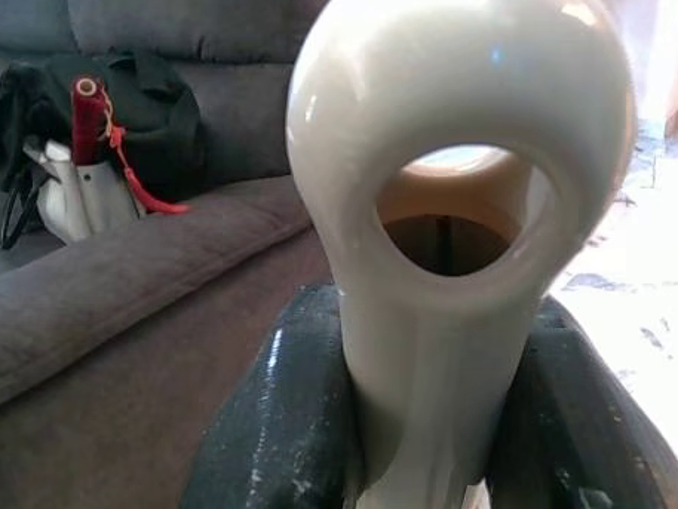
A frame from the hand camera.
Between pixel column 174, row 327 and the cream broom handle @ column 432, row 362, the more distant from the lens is pixel column 174, row 327.
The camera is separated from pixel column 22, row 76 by 40 in.
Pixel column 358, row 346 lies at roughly 3 in from the camera.
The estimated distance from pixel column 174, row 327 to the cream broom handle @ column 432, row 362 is 32 in.
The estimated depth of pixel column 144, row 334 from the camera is 32 in.
